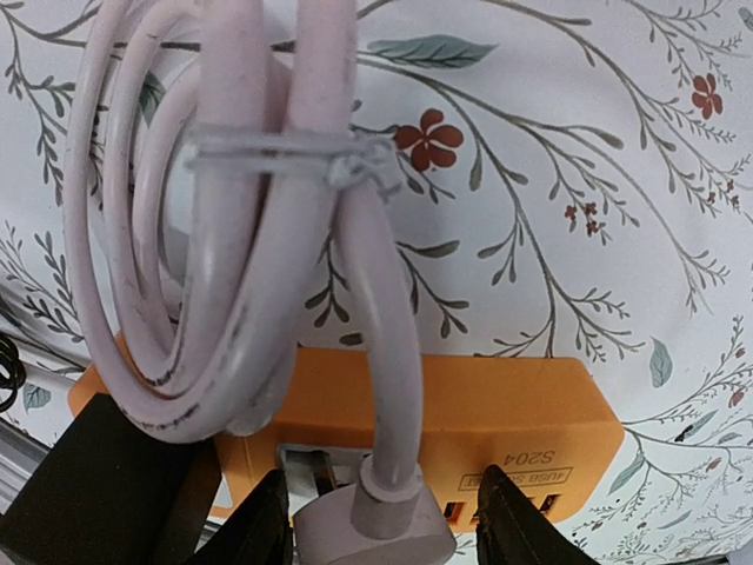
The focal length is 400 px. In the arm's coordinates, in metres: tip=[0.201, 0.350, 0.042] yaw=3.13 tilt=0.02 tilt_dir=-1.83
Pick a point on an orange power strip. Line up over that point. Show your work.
Orange power strip: at (532, 417)
Spot straight below the gripper: (381, 406)
Error right in the image: about 0.038 m
Error up in the image: about 0.016 m (measured parallel to the ground, though from here the point appears below the landing spot)
Image right, in the arm's axes = (cos(yaw), sin(yaw)) = (cos(3.13), sin(3.13)) = (-1.000, 0.012)
Image up, in the arm's axes = (-sin(yaw), cos(yaw)) = (-0.012, -1.000)
Move = error right * image right + error up * image up = 0.038 * (-1.000, 0.012) + 0.016 * (-0.012, -1.000) = (-0.038, -0.016) m
Goal = tip + move = (0.201, 0.350) + (-0.038, -0.016) = (0.163, 0.334) m
Length of the move = sqrt((-0.038)^2 + (-0.016)^2) = 0.041 m
Lined up to begin with (within 0.02 m)? 0.041 >= 0.02, so no
